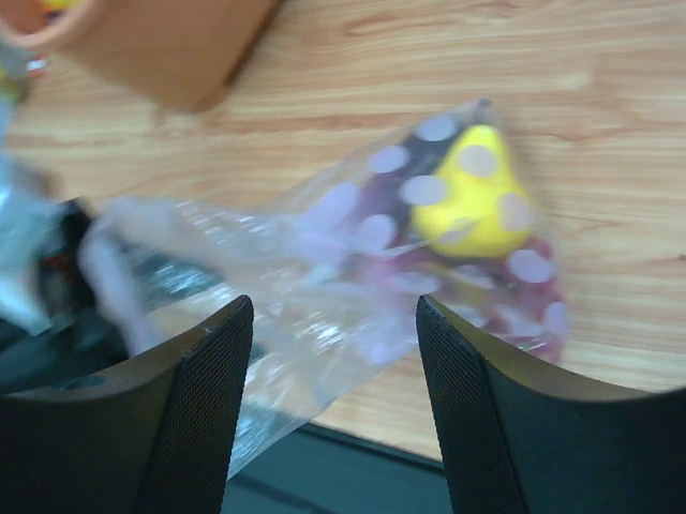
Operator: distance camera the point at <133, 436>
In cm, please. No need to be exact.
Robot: 6
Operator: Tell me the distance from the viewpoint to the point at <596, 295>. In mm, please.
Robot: 280
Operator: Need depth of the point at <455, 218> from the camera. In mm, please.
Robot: 268
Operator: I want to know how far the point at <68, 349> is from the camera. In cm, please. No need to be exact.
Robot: 21
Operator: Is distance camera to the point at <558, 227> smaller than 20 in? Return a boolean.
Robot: True
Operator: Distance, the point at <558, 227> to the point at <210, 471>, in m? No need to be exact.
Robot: 0.28
